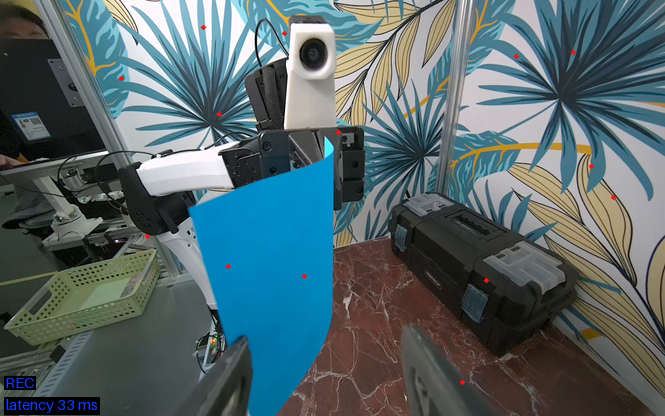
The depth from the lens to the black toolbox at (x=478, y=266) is 19.9 inches.
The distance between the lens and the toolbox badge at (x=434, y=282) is 25.2 inches.
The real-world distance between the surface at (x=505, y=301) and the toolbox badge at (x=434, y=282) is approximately 7.6 inches.
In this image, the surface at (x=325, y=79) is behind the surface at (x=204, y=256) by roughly 5.3 inches.
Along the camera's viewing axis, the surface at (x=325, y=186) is 4.6 inches out.
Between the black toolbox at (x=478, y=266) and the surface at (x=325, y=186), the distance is 20.8 inches.
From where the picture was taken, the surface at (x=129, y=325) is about 26.2 inches away.
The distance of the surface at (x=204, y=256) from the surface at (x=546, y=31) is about 30.2 inches.
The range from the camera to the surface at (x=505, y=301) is 17.9 inches.
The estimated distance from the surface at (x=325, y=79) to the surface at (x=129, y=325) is 33.3 inches.
